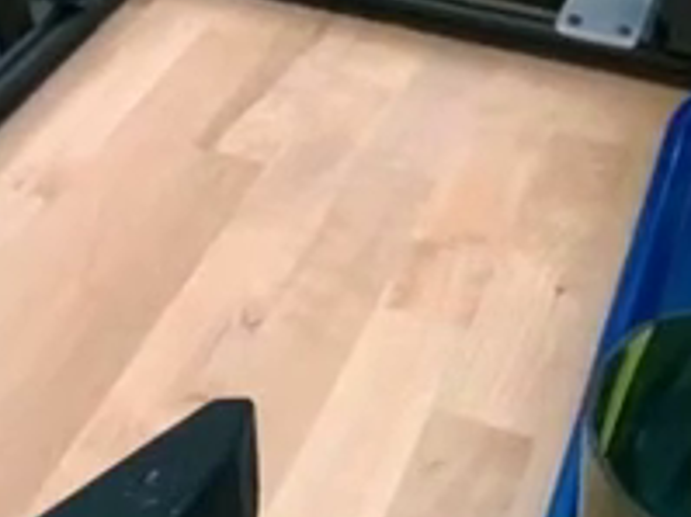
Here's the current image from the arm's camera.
For this image, is the surface at (328, 119) less than 99 centimetres away from the camera? yes
How far into the scene is the surface at (345, 327), counting from the camera? Don't use digits. fifty-four centimetres
Give me the depth of the surface at (651, 272). Don't use digits. fifty-four centimetres
How far does the surface at (664, 251) sit from the surface at (328, 119)? Don't use digits. twenty-one centimetres
Of the two, the surface at (664, 251) and the surface at (81, 57), which one is farther back? the surface at (81, 57)
Give the 3D distance separating the surface at (435, 32) and the surface at (651, 272). Don't use digits. twenty-four centimetres
